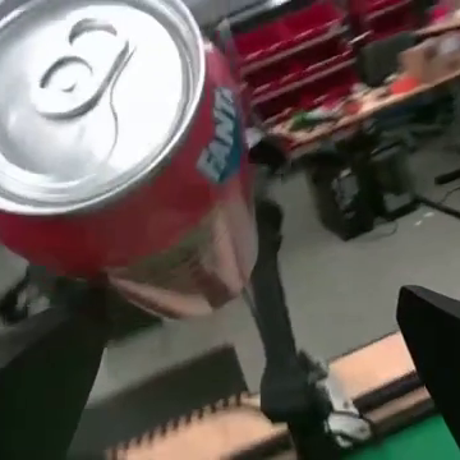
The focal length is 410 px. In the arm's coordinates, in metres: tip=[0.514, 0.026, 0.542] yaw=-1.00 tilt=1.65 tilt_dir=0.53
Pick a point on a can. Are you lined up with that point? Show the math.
Can: at (88, 129)
Where the gripper would land, going straight down: (250, 301)
Gap right in the image ≈ -0.016 m
Gap up in the image ≈ -0.010 m (as if seen from straight overhead; perspective puts the point's pixel above the landing spot)
Image right, in the arm's axes = (cos(yaw), sin(yaw)) = (cos(-1.00), sin(-1.00)) = (0.540, -0.841)
Image up, in the arm's axes = (-sin(yaw), cos(yaw)) = (0.841, 0.540)
Move = gap right * image right + gap up * image up = -0.016 * (0.540, -0.841) + (-0.010) * (0.841, 0.540) = (-0.017, 0.008) m
Target = tip + move = (0.514, 0.026) + (-0.017, 0.008) = (0.497, 0.034) m
Distance to move = sqrt((-0.017)^2 + 0.008^2) = 0.019 m
Lined up (within 0.02 m)? 0.019 < 0.02, so yes
